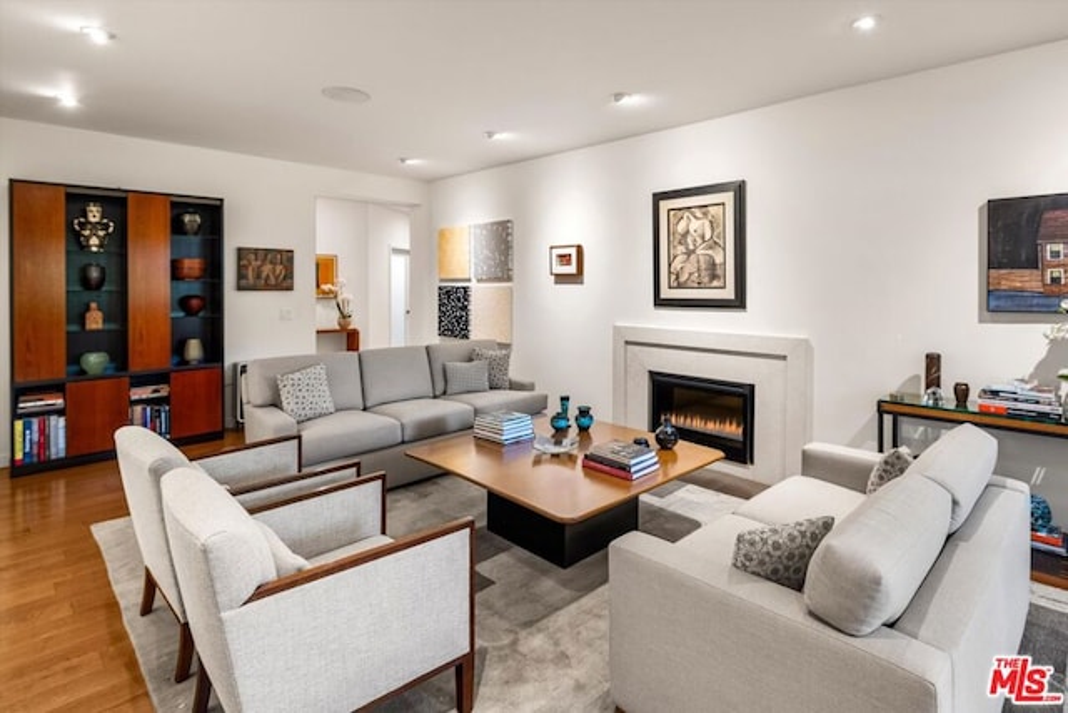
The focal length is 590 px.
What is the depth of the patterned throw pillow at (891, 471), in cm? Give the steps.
Opposite edges: (866, 486), (914, 456)
Physical size ≈ 22.4 cm
Size in the image = sqrt((914 - 866)^2 + (486 - 456)^2) = 57 px
Depth = focal length * physical size / size in the image = 590 * 22.4 / 57 = 231.9 cm
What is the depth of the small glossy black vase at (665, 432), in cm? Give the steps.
Opposite edges: (666, 414), (666, 450)
Physical size ≈ 20.3 cm
Size in the image = 450 - 414 = 36 px
Depth = focal length * physical size / size in the image = 590 * 20.3 / 36 = 332.7 cm
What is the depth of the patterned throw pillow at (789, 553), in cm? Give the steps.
Opposite edges: (735, 537), (825, 537)
Physical size ≈ 25.0 cm
Size in the image = 825 - 735 = 90 px
Depth = focal length * physical size / size in the image = 590 * 25.0 / 90 = 163.9 cm
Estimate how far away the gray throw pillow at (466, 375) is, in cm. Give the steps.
Opposite edges: (444, 378), (488, 378)
Physical size ≈ 38.3 cm
Size in the image = 488 - 444 = 44 px
Depth = focal length * physical size / size in the image = 590 * 38.3 / 44 = 513.6 cm
